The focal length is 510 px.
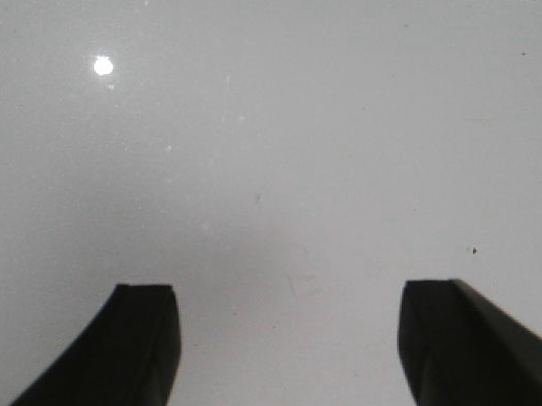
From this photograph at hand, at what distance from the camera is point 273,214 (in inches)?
13.17

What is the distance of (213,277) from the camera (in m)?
0.317

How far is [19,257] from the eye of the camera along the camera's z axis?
305mm

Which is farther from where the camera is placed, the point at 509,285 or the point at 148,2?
the point at 148,2

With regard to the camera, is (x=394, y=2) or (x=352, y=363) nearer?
(x=352, y=363)

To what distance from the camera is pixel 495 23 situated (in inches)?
16.15

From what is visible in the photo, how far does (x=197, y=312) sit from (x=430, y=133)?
20.6cm

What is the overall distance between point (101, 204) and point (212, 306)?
9.3cm

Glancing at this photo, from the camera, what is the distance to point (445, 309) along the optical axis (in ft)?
0.325

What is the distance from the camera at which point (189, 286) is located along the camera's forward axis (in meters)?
0.313

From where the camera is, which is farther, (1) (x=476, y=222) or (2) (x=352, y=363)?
(1) (x=476, y=222)

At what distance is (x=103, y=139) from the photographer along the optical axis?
1.096ft

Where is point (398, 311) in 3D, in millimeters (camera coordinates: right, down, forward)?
(80, 68, 328)

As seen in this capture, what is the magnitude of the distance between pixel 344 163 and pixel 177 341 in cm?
25.9

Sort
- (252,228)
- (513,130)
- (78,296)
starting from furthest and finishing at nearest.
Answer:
1. (513,130)
2. (252,228)
3. (78,296)

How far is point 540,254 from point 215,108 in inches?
9.59

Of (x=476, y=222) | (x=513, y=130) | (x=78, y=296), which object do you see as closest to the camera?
(x=78, y=296)

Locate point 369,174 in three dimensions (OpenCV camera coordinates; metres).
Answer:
(0.068, -0.019, 0.353)

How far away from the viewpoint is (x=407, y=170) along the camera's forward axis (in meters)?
0.358

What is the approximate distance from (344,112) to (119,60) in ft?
0.526

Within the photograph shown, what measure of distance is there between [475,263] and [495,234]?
2.7cm

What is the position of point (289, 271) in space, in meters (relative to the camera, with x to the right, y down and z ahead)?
(0.012, 0.043, 0.325)

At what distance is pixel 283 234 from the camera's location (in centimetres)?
33.1
